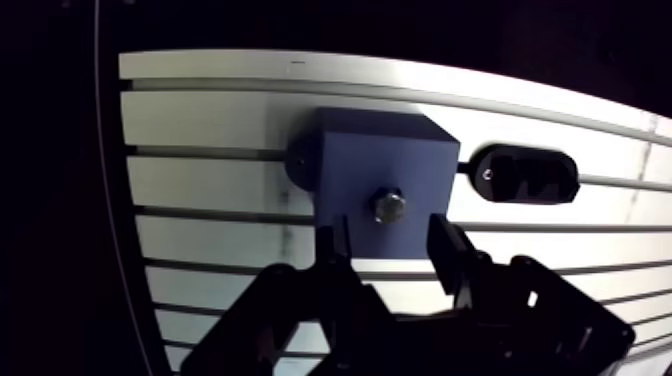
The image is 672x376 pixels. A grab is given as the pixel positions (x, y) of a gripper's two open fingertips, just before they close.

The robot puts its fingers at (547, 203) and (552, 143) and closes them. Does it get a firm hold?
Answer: Yes

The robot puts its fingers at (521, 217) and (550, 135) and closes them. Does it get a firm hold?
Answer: Yes

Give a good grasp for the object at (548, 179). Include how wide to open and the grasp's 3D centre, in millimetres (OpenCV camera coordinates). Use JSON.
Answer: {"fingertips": [[528, 140], [533, 206]], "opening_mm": 59, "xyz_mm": [166, -13, 271]}

